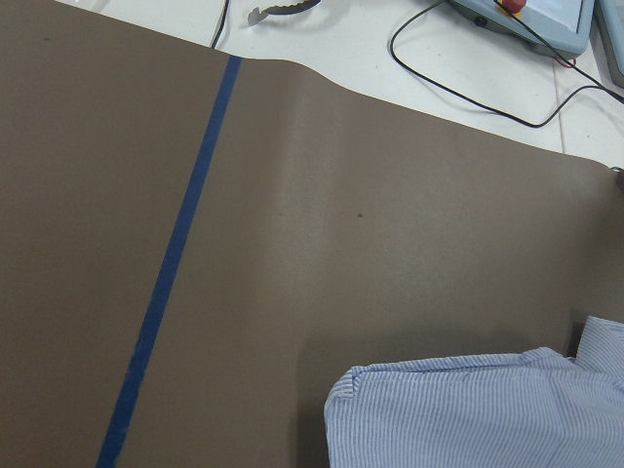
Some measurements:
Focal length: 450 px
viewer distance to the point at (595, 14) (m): 0.701
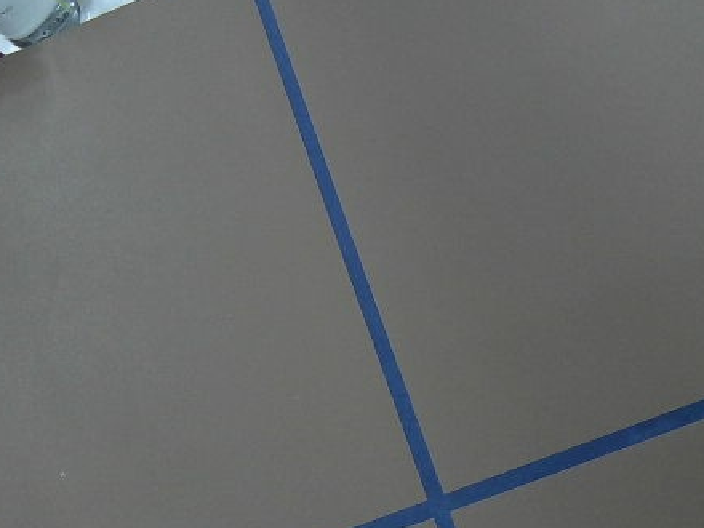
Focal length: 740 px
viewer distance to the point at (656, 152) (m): 0.447
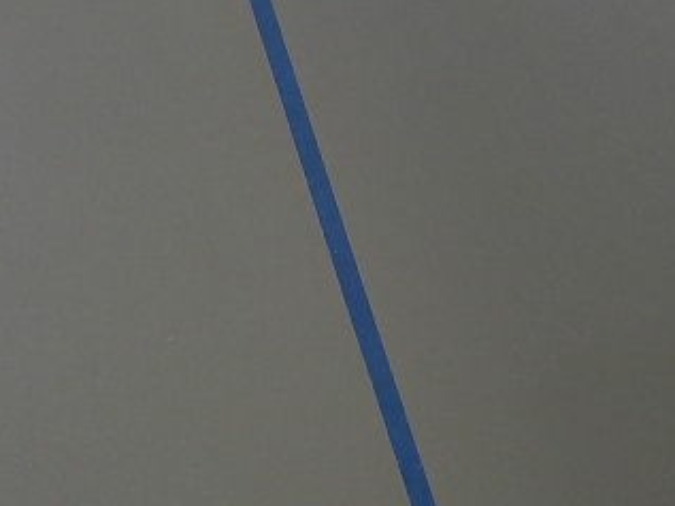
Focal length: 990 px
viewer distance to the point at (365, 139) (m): 0.458
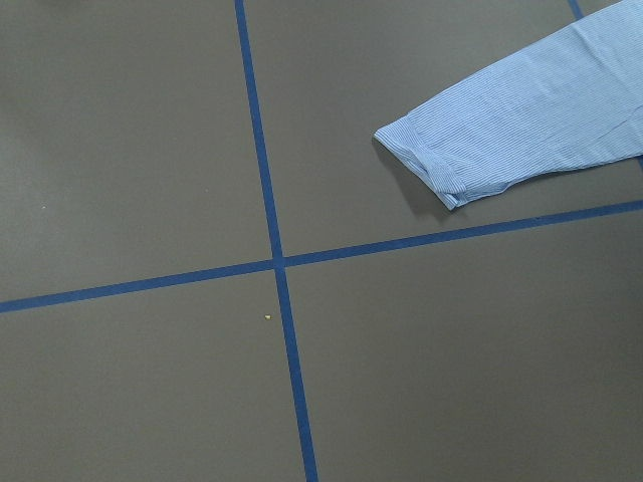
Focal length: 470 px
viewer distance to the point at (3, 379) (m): 0.407
